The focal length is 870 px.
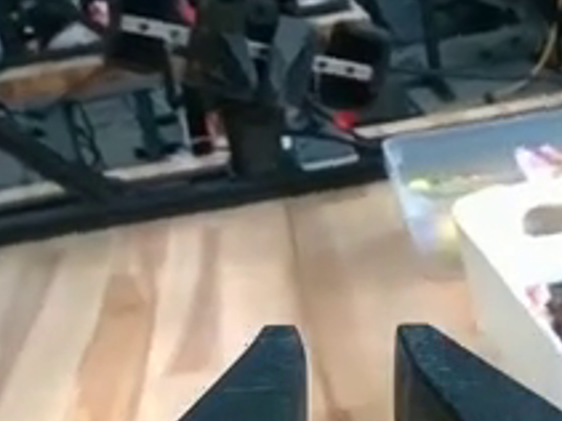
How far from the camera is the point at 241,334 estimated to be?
0.533 metres

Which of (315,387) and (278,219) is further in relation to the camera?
(278,219)

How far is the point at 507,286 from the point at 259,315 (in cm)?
22.1

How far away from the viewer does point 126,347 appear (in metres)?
0.543

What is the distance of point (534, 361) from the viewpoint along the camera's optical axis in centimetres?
35.1

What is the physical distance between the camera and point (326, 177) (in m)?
0.766

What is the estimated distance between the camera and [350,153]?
30.89 inches

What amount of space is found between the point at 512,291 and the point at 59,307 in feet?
1.202

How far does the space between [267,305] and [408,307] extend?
95 millimetres

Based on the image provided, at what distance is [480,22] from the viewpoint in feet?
14.347

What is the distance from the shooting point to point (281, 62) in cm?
54.8

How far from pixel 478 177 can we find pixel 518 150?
1.39 inches

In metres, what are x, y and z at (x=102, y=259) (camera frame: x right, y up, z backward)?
(-0.142, -0.039, -0.695)

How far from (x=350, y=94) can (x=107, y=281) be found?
0.226 m

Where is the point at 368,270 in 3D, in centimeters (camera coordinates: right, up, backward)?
(6.0, -4.1, -59.4)

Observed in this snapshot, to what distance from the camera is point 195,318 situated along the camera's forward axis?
564 millimetres

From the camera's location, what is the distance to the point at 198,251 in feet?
2.228

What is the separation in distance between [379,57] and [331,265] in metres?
0.147

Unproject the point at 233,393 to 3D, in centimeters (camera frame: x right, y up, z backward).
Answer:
(-0.5, -1.8, -8.5)
